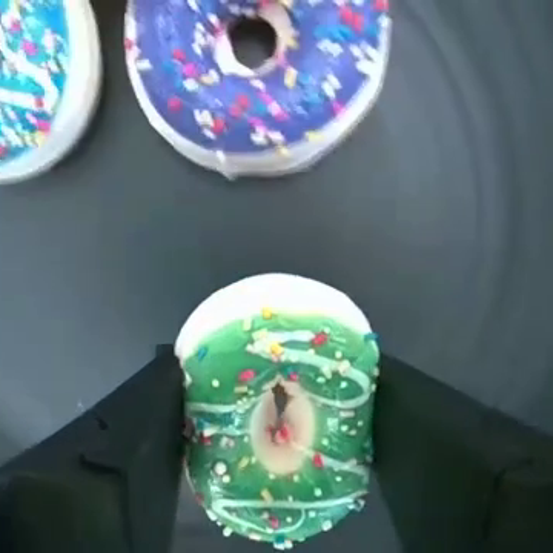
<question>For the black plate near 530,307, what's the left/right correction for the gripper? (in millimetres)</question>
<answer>52mm to the right</answer>
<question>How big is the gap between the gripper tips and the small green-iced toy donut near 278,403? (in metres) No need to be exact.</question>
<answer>0.02m</answer>
